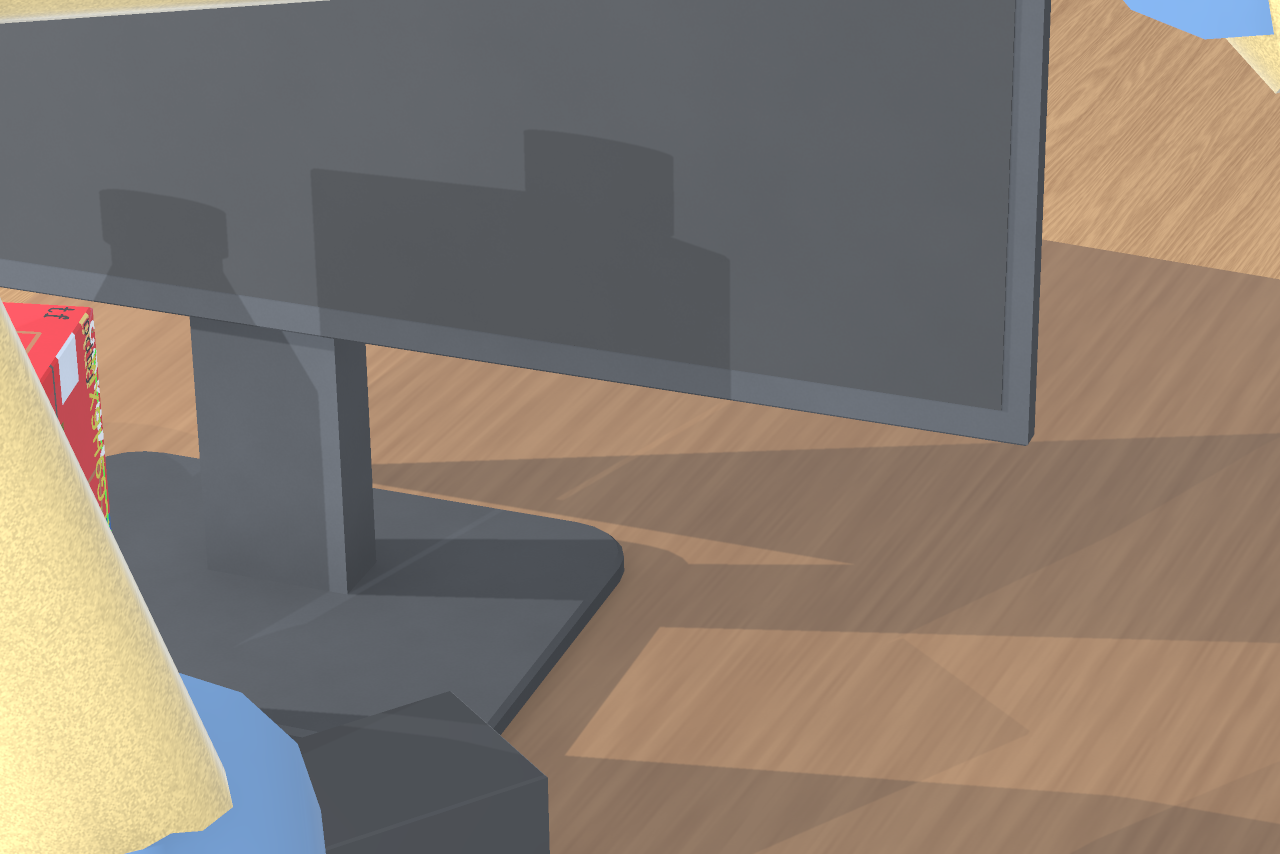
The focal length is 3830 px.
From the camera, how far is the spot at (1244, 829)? roughly 4.0 feet
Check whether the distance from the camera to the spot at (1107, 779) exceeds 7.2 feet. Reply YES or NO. NO
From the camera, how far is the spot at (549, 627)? roughly 4.4 feet
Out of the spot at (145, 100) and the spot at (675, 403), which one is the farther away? the spot at (675, 403)
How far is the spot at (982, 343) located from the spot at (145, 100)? roughly 1.0 feet
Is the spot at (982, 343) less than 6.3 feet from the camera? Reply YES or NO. YES
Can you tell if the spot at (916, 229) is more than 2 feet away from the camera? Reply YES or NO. YES
